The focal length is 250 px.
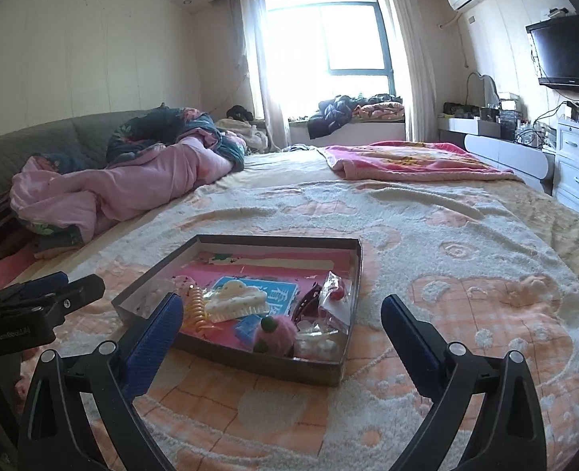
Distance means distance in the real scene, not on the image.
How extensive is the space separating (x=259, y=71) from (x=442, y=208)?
253.2 cm

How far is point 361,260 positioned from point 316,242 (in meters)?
0.09

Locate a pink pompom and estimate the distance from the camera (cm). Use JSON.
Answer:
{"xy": [280, 332], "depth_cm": 19.3}

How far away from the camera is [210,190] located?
877 mm

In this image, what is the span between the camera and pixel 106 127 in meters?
1.19

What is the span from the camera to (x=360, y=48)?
2.56 m

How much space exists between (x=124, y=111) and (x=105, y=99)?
0.21m

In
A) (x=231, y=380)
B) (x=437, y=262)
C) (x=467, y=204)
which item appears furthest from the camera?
(x=467, y=204)

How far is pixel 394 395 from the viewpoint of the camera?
0.526 ft

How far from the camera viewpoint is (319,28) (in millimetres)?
2466

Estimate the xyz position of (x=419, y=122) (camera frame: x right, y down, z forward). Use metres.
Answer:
(1.459, -1.243, 2.242)

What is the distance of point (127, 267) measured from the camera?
1.422 ft

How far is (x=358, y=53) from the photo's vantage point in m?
2.59

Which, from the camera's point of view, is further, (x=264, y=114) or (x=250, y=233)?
(x=264, y=114)

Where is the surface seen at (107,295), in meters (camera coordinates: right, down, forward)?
(-0.324, 0.111, 0.341)

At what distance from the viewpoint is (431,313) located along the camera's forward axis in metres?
0.24

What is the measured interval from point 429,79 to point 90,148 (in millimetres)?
3238

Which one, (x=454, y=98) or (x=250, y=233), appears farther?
(x=454, y=98)
